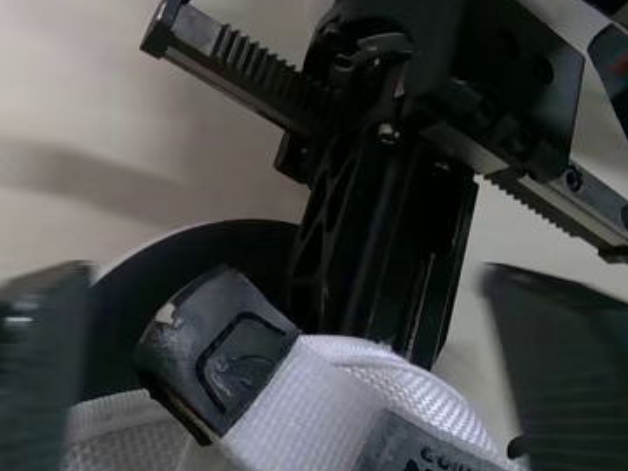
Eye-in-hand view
Q1. In terms of distance from the camera, does pixel 518,25 exceed pixel 327,468?
(a) Yes (b) No
A1. (a) Yes

Q2. Please tell me the depth of pixel 318,433 as seen from the camera.
(a) 17.3 cm (b) 9.6 cm
A2. (b) 9.6 cm

Q3. Which is nearer to us in this shot, pixel 121,121 or pixel 445,47?
(a) pixel 121,121 (b) pixel 445,47
A3. (b) pixel 445,47

